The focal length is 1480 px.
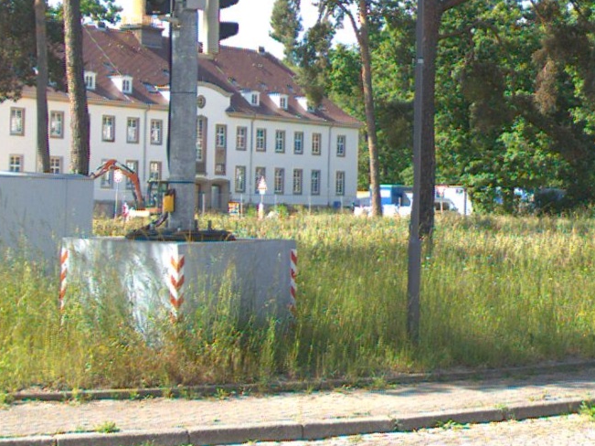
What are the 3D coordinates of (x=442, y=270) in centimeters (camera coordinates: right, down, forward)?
(153, 48, 1546)

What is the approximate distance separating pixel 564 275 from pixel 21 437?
285 inches

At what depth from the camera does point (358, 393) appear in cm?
1170

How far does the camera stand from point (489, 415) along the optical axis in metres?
11.0

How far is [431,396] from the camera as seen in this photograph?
37.5ft

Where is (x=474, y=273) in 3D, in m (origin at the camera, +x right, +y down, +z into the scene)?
(1.76, 0.48, 14.57)

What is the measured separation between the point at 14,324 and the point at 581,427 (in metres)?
4.43

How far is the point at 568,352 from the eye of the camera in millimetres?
13640

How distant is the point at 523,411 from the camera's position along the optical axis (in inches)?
442

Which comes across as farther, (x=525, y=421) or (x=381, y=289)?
(x=381, y=289)

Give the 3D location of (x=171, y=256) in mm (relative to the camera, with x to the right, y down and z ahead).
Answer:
(-992, 252, 11939)

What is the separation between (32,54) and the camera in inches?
2477

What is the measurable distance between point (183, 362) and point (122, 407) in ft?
2.94

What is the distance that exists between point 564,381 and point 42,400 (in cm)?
433

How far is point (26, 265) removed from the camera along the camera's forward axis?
11873 millimetres

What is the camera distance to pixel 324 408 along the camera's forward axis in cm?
1086

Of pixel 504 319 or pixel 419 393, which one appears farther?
pixel 504 319

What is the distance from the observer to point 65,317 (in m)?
11.8

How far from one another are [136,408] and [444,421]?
222 cm

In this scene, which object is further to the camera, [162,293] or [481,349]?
[481,349]

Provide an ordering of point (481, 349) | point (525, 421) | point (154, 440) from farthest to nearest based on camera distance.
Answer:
point (481, 349) > point (525, 421) > point (154, 440)

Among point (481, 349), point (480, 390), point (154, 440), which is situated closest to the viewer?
point (154, 440)

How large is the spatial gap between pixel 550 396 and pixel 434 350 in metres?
1.43
